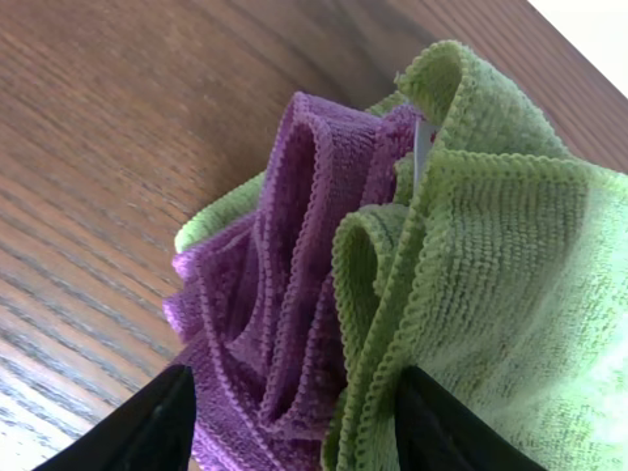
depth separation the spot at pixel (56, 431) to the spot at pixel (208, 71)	3.5 cm.
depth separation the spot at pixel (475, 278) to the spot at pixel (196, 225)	8.5 cm.
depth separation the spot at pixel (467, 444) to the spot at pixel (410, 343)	3.1 cm.
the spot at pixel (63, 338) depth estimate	17.2 cm.
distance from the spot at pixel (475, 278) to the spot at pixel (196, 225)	12.2 cm.
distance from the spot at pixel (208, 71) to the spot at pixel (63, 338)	13.8 cm.
